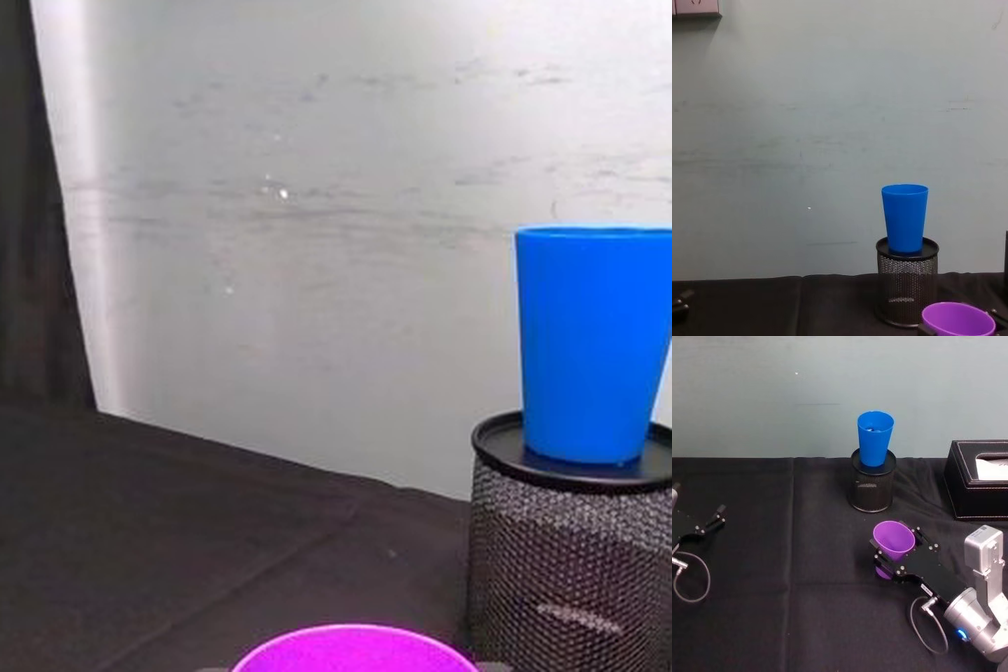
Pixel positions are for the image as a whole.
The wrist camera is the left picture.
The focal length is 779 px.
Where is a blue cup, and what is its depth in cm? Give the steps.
Position in the image: (598, 339)
Edge pixels: (520, 350), (669, 350)
Apparent span = 669 − 520 = 149 px
Actual span ≈ 5.0 cm
Depth = focal length × actual span / apparent span = 779 × 5.0 / 149 = 26.1 cm
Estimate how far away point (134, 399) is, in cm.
110.8
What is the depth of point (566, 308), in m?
0.27
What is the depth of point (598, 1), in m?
0.63
